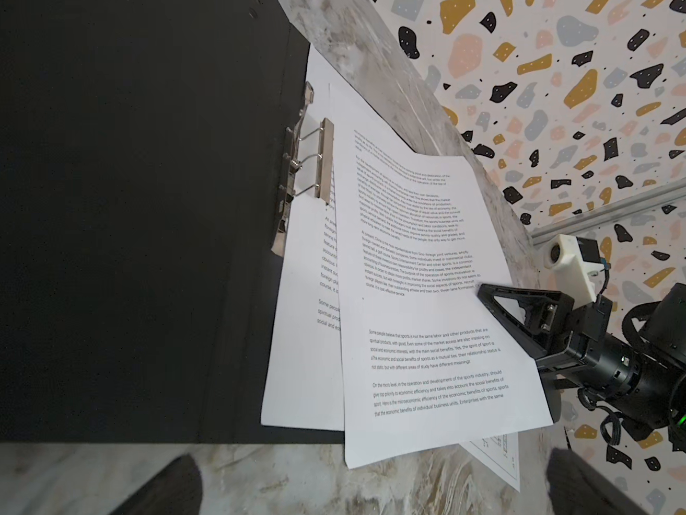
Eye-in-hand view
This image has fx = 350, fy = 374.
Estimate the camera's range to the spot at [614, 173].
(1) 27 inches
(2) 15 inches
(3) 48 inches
1
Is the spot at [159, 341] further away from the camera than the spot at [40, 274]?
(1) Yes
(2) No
1
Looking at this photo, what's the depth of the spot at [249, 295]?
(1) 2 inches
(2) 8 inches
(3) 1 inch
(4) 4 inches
2
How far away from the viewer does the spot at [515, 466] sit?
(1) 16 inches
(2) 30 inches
1
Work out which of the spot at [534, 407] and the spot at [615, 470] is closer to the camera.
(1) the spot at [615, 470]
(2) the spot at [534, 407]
2
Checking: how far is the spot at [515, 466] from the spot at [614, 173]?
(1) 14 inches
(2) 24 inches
2
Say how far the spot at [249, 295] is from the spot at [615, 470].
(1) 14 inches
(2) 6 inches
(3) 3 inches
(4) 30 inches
4
